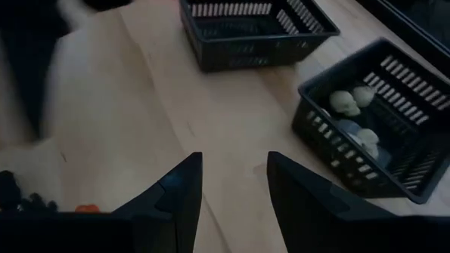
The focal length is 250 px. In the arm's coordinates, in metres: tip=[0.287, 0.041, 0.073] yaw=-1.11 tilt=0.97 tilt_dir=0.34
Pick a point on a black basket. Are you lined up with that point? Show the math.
Black basket: pixel (405, 115)
Going straight down, the gripper lands at: (204, 210)
Gap right in the picture ≈ 0.220 m
Gap up in the picture ≈ 0.108 m
Picture right, in the arm's axes = (cos(yaw), sin(yaw)) = (cos(-1.11), sin(-1.11)) = (0.445, -0.896)
Picture up, in the arm's axes = (-sin(yaw), cos(yaw)) = (0.896, 0.445)
Move = gap right × picture right + gap up × picture up = 0.220 × (0.445, -0.896) + 0.108 × (0.896, 0.445) = (0.195, -0.149) m
New position = tip + move = (0.287, 0.041) + (0.195, -0.149) = (0.482, -0.108) m
Distance to move = √(0.195² + (-0.149)²) = 0.245 m
Lined up (within 0.02 m)? 0.245 ≥ 0.02, so no
